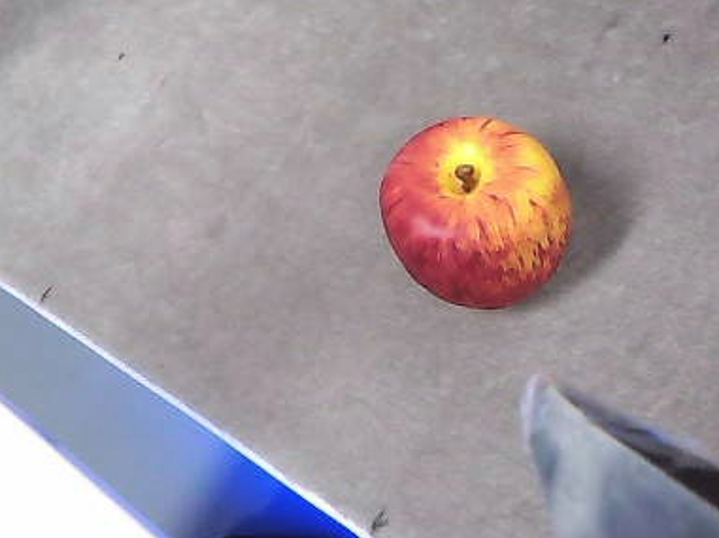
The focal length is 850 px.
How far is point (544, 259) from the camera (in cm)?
31.9
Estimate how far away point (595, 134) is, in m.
0.374
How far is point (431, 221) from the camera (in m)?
0.316
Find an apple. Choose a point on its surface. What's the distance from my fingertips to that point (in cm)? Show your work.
Where the fingertips would meet: at (238, 399), depth: about 13.4 cm
Apple: at (474, 195), depth: about 31.5 cm
Ahead = object depth - fingertip depth = 31.5 - 13.4 = 18.1 cm
Right of the fingertips: about 8.7 cm
Down from the fingertips: about -4.1 cm
Straight-line distance = sqrt(ahead^2 + right^2 + down^2) = sqrt(18.1^2 + 8.7^2 + (-4.1)^2) = 20.5 cm
